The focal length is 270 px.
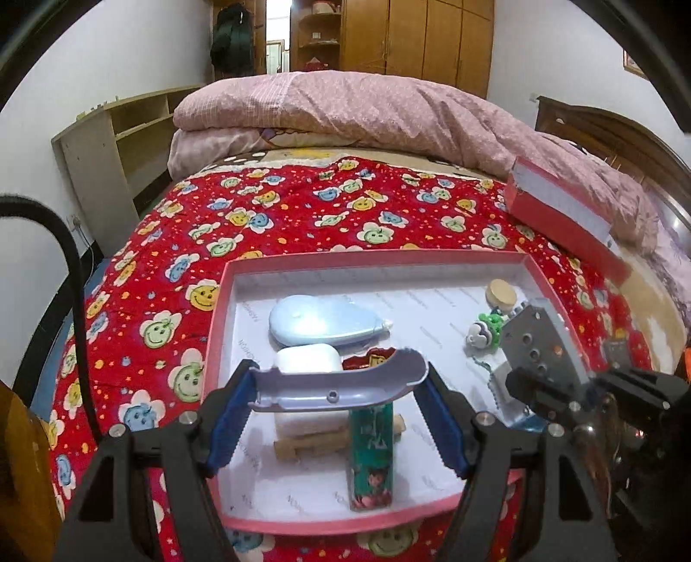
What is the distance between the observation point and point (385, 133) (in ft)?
1.767

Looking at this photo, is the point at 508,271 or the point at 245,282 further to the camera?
the point at 508,271

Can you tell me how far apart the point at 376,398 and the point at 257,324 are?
4.39 inches

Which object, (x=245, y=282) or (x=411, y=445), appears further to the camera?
(x=245, y=282)

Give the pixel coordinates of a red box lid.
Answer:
(562, 212)

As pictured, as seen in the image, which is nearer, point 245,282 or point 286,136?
point 245,282

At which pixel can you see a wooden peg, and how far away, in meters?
(311, 445), 0.129 meters

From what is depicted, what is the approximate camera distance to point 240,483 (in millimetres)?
119

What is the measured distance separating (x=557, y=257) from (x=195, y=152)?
79.0 cm

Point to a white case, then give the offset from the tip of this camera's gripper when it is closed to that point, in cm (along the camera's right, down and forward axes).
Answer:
(309, 359), offset (-1.4, 0.3, 2.1)

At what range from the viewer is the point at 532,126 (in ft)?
4.769

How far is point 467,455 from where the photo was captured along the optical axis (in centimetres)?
6.1

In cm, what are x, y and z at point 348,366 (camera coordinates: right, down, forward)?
(0.8, 4.3, 15.8)

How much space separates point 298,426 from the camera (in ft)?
0.428

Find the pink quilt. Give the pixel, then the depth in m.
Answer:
(389, 113), 0.529 m

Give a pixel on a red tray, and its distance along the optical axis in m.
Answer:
[216, 337], 0.152 m

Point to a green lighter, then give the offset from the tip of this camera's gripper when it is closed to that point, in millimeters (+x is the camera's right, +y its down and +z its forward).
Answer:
[372, 458], offset (20, 50, -12)

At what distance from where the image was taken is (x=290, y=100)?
50.1 cm

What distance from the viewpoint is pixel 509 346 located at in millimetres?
132

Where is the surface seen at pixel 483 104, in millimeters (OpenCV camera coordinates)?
(444, -571, 542)

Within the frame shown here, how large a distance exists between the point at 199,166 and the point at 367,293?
0.605 metres

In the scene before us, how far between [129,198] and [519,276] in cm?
131.7

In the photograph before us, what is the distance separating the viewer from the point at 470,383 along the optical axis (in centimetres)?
16.4
